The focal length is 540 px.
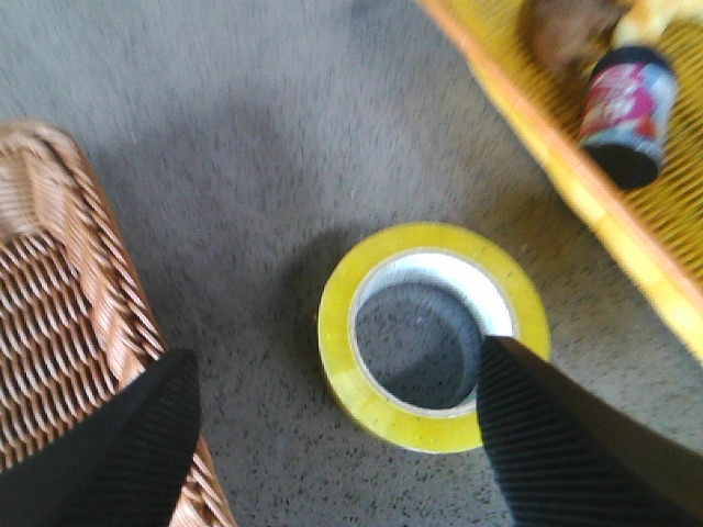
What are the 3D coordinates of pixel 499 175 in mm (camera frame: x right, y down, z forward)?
(93, -41, 342)

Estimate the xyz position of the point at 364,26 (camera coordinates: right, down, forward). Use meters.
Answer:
(0.009, -0.152, 0.386)

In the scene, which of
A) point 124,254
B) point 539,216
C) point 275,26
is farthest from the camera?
point 275,26

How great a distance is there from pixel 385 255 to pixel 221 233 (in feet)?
0.365

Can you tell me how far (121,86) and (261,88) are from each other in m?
0.094

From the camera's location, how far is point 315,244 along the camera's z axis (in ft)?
1.070

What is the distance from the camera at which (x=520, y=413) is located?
0.318 feet

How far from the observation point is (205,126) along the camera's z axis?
0.354m

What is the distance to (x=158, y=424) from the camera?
0.299 feet

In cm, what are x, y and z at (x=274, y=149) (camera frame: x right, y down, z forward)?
(-5.1, -5.8, 35.0)

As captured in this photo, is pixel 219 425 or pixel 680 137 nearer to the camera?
pixel 219 425

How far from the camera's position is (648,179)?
29.1 centimetres

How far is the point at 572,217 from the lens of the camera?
333 mm

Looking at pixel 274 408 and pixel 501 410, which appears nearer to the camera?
pixel 501 410

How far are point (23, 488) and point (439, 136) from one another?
31.9cm

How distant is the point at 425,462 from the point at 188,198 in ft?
0.677

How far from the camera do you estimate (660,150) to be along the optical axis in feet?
0.946

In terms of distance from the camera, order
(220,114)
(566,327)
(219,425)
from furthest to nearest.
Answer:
(220,114) → (566,327) → (219,425)

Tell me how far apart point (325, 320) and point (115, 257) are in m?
0.101

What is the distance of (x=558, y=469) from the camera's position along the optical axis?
83 mm

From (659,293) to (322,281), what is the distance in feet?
0.582

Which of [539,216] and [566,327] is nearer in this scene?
[566,327]

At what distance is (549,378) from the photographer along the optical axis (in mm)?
92
